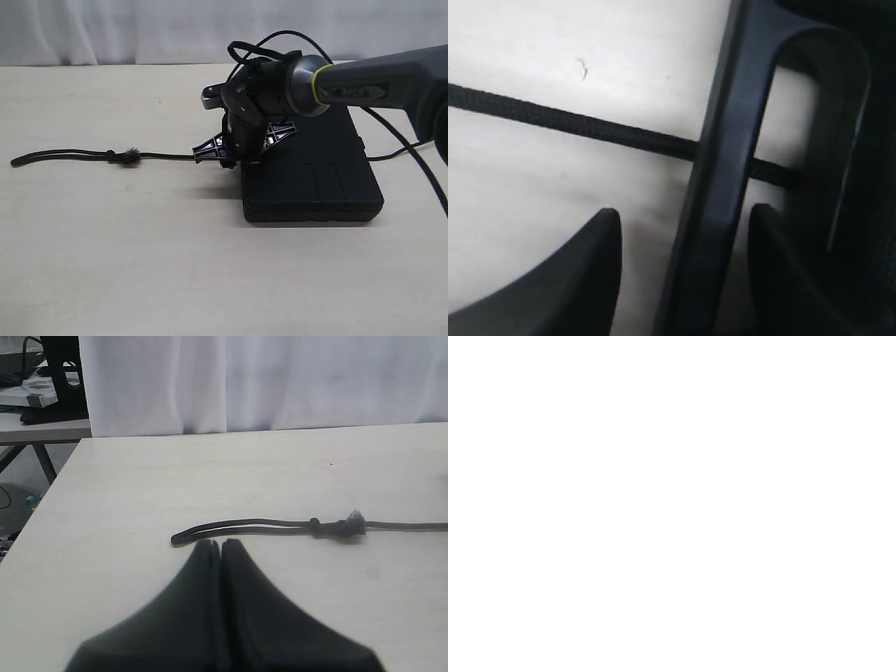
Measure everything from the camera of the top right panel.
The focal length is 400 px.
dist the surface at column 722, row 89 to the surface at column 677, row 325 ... 6.4 centimeters
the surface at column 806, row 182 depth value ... 13.9 centimeters
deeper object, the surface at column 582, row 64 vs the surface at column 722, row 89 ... The surface at column 582, row 64
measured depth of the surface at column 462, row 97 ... 13.7 centimeters
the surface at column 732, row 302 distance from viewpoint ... 15.0 centimeters
